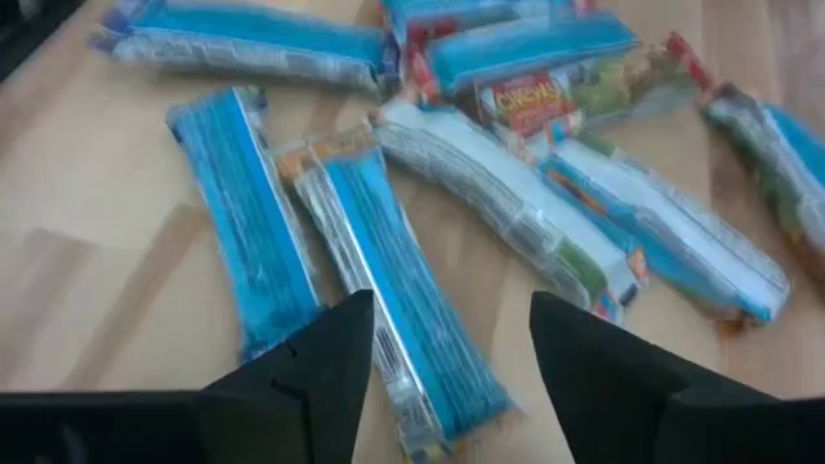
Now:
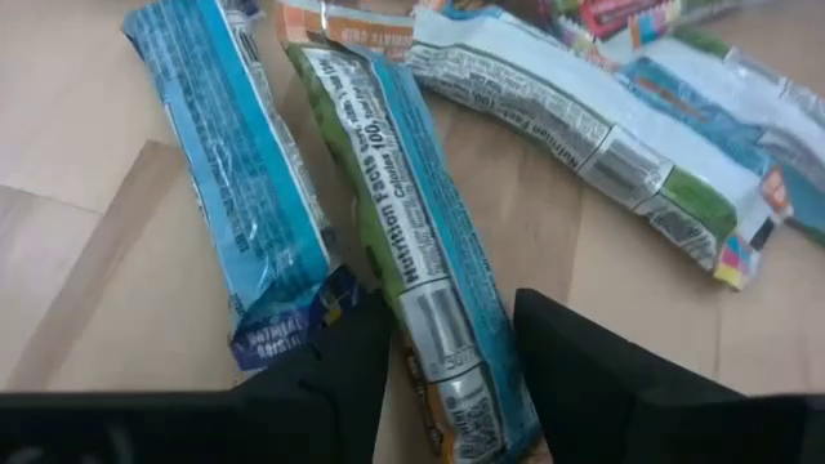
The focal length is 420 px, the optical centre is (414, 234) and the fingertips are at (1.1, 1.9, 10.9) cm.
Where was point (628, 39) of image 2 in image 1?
[544, 138]
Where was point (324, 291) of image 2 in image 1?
[310, 321]
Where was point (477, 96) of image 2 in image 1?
[432, 169]
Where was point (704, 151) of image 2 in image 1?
[587, 229]
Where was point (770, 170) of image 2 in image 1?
[633, 249]
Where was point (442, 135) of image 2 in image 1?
[409, 197]
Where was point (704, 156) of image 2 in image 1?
[586, 232]
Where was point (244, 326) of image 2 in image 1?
[249, 344]
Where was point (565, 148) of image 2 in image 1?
[491, 216]
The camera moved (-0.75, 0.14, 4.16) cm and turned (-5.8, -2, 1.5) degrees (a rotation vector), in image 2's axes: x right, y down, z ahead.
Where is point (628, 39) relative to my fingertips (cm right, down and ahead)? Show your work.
Same point in image 1: (544, 138)
Lens distortion: small
With the camera's turn undone = (544, 138) rotated by (5.8, 2, -1.5) degrees = (561, 87)
Shift in x = 561 - 628 = -67 px
Pixels from centre = 561 - 414 = 147 px
Depth = (focal length * move right - pixels from centre * move ahead) / shift = (420 * (-0.75) - 147 * 4.16) / (-67) = (-315 - 611.52) / (-67) = -926.52 / (-67) = 13.8 cm
Right of the camera = (x - centre x) * depth / focal length = (628 - 414) * 13.8 / 420 = 7.0 cm
Down from the camera = (y - centre y) * depth / focal length = (39 - 234) * 13.8 / 420 = -6.4 cm
Offset = (right, down, depth) - fingertips = (7.0, -6.4, 13.8) - (1.1, 1.9, 10.9) = (5.9, -8.3, 2.9) cm
Between the fingers? no
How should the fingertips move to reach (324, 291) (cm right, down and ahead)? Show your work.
Same point in image 1: (310, 321)
Lens distortion: small, but the shift is too small to rely on once the turn is undone
Depth: about 10.4 cm
Right of the camera = (x - centre x) * depth / focal length = (324 - 414) * 10.4 / 420 = -2.2 cm
Down from the camera = (y - centre y) * depth / focal length = (291 - 234) * 10.4 / 420 = 1.4 cm
Offset = (right, down, depth) - fingertips = (-2.2, 1.4, 10.4) - (1.1, 1.9, 10.9) = (-3.3, -0.5, -0.5) cm
Between the fingers? maybe
